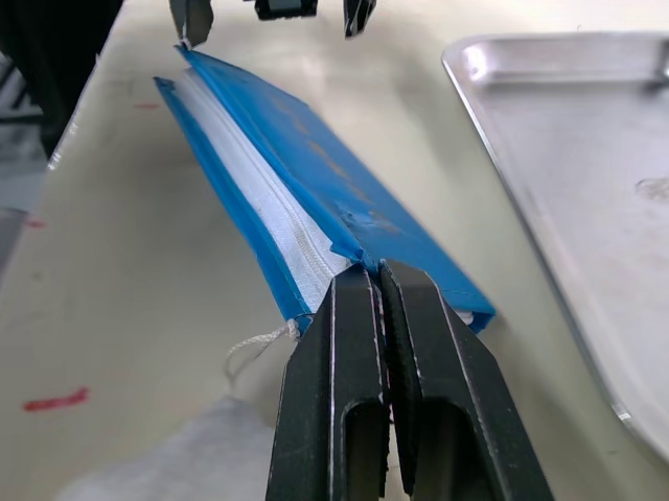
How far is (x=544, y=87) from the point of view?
0.966 ft

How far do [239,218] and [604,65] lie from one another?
302 mm

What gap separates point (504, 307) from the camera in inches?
6.51

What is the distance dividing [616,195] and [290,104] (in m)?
0.181

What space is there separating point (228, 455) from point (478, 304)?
100 mm

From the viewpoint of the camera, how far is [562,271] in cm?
17.5

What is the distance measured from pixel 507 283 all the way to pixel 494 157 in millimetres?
86

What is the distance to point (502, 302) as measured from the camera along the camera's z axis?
6.58 inches

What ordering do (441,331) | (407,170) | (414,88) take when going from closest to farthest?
(441,331) → (407,170) → (414,88)

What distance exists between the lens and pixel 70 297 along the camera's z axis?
17.1 centimetres

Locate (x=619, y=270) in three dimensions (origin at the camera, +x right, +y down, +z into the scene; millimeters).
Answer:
(127, 10, 181)

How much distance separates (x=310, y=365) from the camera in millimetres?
63

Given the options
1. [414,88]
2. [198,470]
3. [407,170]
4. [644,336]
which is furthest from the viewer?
[414,88]

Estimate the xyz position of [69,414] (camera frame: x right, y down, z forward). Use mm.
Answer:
(-90, 57, 139)

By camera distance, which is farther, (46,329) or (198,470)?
(46,329)

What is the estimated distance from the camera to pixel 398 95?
0.921 ft

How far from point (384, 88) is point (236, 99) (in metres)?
0.148

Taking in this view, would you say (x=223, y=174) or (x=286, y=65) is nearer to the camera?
(x=223, y=174)

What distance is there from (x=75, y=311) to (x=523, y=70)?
0.314 m

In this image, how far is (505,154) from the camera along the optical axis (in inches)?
8.81

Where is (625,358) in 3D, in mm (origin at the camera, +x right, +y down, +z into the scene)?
(106, 40, 148)

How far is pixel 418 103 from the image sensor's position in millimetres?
274

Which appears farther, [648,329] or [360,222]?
[648,329]
